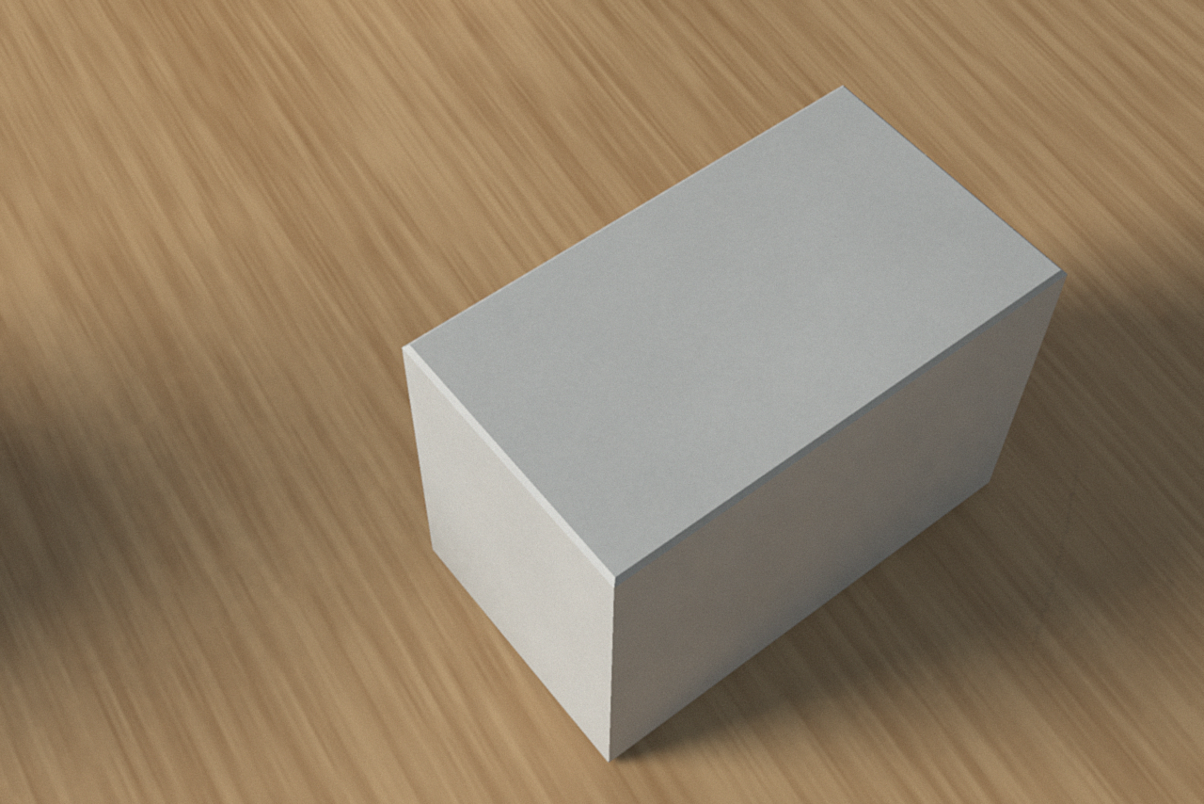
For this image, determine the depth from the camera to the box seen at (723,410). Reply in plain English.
Roughly 22.5 centimeters.
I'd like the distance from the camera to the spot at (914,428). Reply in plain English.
The depth is 24.2 centimeters.
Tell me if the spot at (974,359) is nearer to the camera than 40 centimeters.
Yes
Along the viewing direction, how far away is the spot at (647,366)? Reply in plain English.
Depth: 22.9 centimeters.
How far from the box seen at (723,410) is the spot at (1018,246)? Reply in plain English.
The distance is about 5.2 centimeters.
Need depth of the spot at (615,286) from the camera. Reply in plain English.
The depth is 23.6 centimeters.
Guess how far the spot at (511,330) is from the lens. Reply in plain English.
23.2 centimeters from the camera.
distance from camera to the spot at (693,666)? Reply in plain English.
Approximately 25.1 centimeters.
